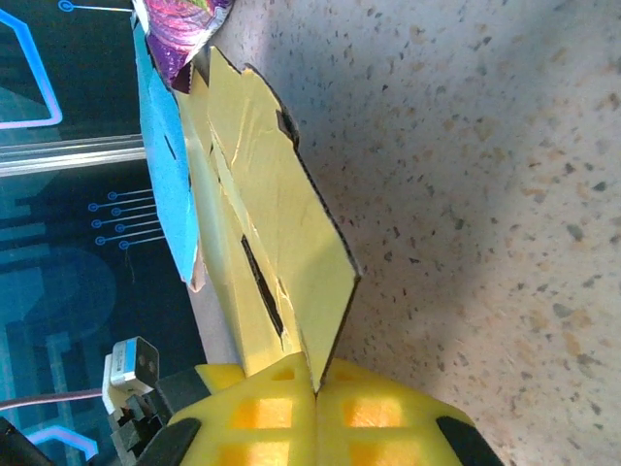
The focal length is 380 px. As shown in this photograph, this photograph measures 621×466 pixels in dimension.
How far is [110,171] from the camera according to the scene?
2.603 feet

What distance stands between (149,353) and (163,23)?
29.4 cm

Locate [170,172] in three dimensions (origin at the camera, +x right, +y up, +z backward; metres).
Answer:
(-0.176, 0.080, -0.470)

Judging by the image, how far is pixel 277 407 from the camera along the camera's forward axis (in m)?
0.071

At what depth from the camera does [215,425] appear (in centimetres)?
6.2

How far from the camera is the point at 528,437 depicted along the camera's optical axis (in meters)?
0.085

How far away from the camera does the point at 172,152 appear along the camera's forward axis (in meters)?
0.432

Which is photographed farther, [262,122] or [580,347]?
[262,122]

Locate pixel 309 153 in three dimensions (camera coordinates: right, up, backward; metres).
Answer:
(-0.001, 0.033, -0.151)

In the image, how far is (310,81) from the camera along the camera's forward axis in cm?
13.8

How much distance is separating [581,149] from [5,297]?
833mm

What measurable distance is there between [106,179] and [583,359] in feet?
2.858

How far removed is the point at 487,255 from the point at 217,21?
18.0cm

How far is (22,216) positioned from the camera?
0.706 m

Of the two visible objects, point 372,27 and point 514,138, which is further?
point 372,27

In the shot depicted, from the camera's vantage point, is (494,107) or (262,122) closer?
(494,107)

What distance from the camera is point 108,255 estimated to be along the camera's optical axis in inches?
28.82
